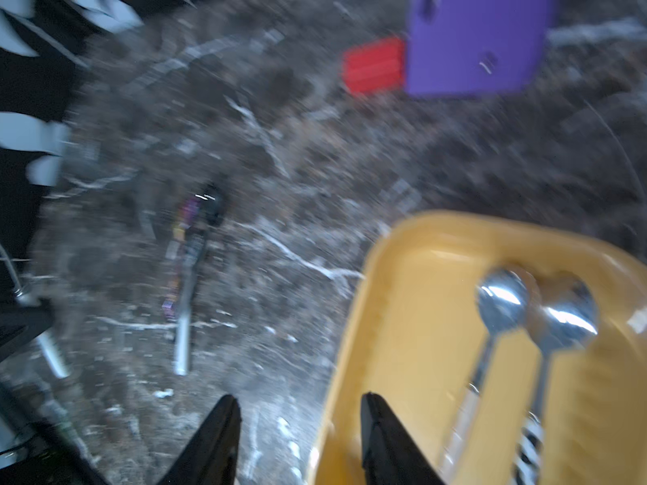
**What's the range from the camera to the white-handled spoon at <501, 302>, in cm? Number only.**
22.4

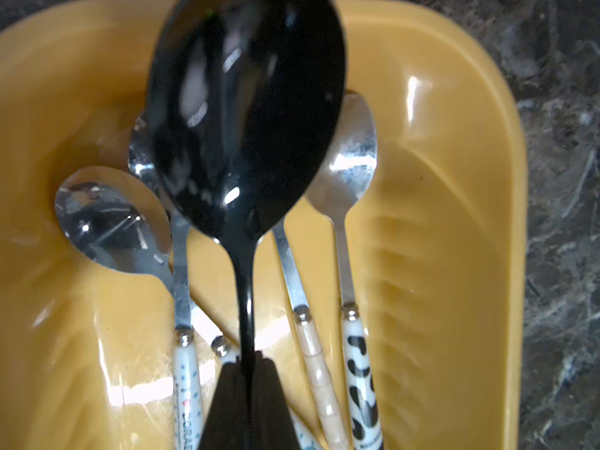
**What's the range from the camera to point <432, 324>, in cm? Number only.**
15.0

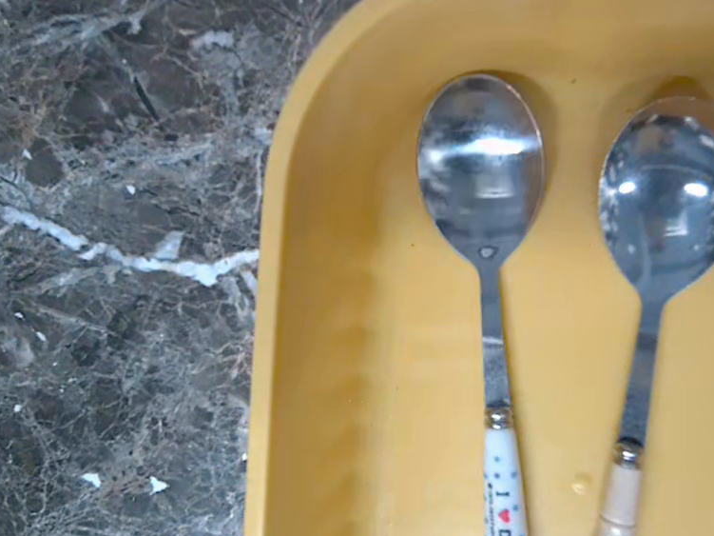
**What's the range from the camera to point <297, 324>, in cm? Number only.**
16.2

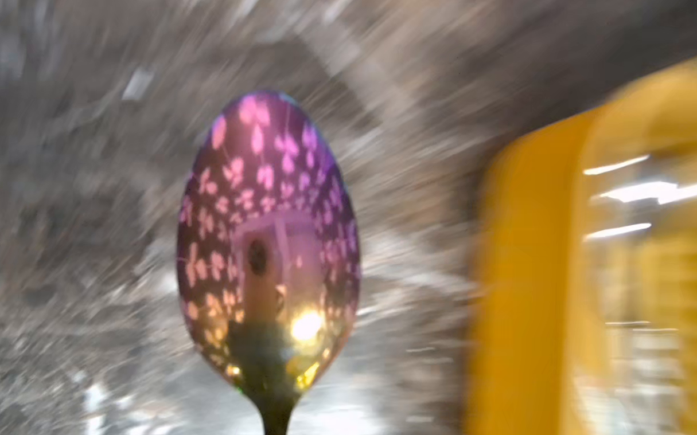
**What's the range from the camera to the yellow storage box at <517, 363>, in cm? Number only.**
19.2

